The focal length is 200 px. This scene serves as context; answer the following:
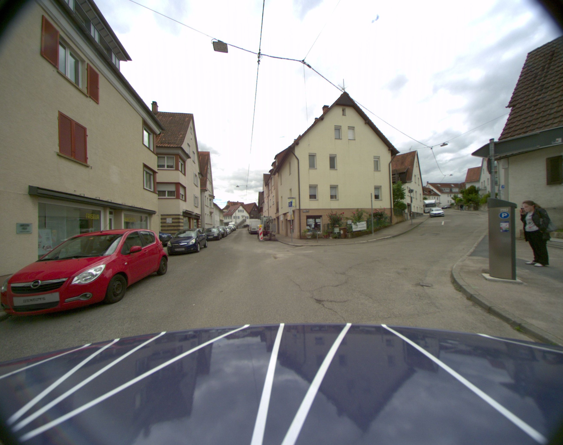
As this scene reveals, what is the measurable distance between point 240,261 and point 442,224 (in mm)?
22347

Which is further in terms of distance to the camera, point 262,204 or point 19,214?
point 262,204

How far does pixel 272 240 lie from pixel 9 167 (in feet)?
50.0

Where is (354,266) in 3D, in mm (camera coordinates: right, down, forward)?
(2637, 1509, 7222)

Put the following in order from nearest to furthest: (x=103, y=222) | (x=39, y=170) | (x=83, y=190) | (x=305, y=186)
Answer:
1. (x=39, y=170)
2. (x=83, y=190)
3. (x=103, y=222)
4. (x=305, y=186)

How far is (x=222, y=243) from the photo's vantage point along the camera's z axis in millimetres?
17946

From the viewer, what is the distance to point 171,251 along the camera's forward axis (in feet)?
35.6

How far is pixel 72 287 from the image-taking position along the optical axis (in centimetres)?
351

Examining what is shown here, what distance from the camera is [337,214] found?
1632cm

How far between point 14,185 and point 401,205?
34.2m

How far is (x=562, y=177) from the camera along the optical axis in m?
7.80

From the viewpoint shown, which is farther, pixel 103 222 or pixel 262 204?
pixel 262 204

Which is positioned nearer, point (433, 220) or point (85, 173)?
point (85, 173)

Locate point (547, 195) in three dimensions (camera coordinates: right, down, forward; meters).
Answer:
(10.97, -1.22, 8.18)

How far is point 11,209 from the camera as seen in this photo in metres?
5.48

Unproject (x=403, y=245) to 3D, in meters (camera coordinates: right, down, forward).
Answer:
(6.74, 1.15, 10.99)

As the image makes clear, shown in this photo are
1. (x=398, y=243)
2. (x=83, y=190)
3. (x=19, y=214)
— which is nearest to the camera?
(x=19, y=214)

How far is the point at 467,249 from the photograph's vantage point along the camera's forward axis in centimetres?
882

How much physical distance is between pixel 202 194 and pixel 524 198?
1348 inches

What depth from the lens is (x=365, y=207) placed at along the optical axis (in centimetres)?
1986

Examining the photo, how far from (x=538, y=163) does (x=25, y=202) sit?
1873cm

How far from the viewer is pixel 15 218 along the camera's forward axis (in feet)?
18.3

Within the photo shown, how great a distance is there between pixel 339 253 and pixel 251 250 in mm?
5509
